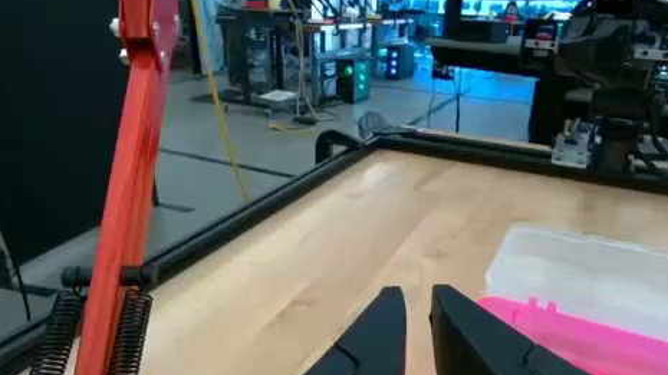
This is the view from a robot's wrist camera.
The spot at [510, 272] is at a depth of 0.409 m.
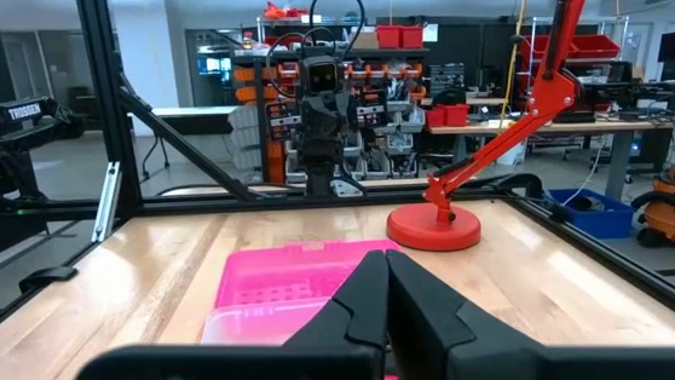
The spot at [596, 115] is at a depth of 2.604 m.
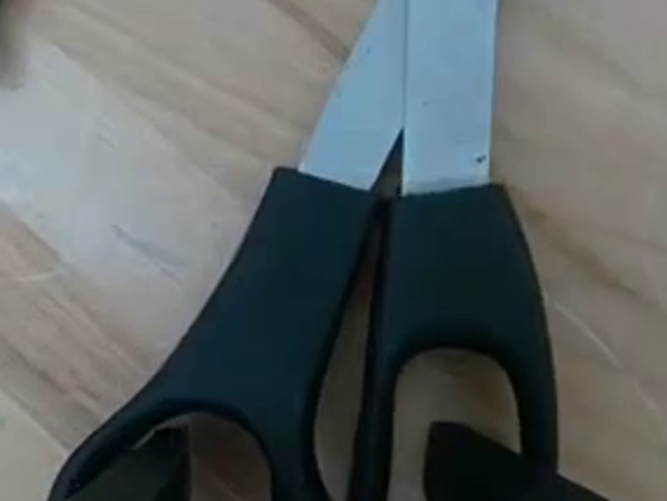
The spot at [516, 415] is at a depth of 0.095 m.
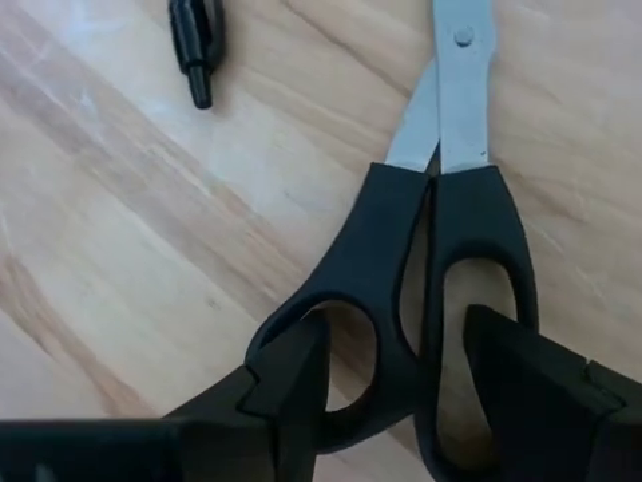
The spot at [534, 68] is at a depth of 0.100 m.
